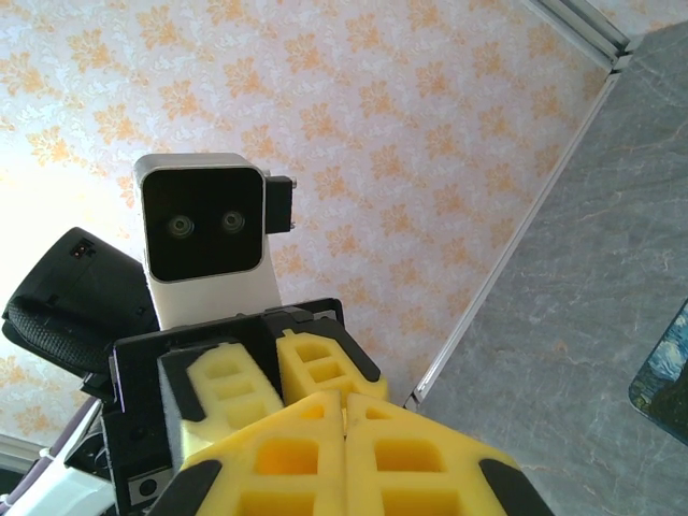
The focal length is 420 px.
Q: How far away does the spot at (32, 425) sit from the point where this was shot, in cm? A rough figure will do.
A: It's roughly 69 cm from the lens.
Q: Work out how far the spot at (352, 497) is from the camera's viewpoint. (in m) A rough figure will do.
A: Close to 0.06 m.
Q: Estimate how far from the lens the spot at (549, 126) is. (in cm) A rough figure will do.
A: 69 cm or so.
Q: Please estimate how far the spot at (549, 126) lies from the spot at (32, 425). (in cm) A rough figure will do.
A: 99 cm
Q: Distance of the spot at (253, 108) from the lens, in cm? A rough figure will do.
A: About 61 cm.
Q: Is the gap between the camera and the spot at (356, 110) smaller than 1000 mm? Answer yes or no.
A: Yes
